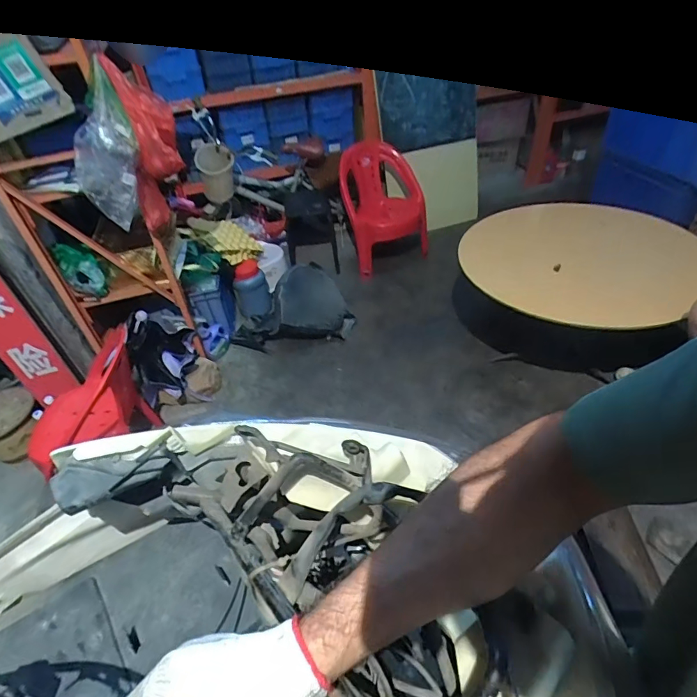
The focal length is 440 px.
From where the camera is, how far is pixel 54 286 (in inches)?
70.05

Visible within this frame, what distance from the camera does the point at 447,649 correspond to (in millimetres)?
363

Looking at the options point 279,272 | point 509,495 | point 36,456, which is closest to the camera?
point 509,495

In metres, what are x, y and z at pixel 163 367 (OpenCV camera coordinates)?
(-0.827, 0.086, 1.958)

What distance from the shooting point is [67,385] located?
1926 mm

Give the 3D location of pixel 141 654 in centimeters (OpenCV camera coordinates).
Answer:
(-20.9, 31.0, 44.4)

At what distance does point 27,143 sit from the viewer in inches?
65.67

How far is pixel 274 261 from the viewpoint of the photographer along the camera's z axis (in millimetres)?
2852

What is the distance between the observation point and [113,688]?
1.370 ft

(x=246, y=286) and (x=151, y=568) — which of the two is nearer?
(x=151, y=568)

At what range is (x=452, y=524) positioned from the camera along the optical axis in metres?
0.303

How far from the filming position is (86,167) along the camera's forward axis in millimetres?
1456

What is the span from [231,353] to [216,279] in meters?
0.408

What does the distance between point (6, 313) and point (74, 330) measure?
9.75 inches

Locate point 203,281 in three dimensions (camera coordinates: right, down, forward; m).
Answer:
(-0.736, -0.339, 2.230)

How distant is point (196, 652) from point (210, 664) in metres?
0.012

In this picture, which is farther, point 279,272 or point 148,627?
point 279,272

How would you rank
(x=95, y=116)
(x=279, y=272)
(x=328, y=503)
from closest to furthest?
(x=328, y=503) → (x=95, y=116) → (x=279, y=272)

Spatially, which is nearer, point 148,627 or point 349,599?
point 349,599

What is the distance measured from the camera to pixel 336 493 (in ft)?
1.426

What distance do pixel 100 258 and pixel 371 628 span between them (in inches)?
78.91

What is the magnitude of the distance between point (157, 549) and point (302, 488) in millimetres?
242

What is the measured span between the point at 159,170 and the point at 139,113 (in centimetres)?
18.0
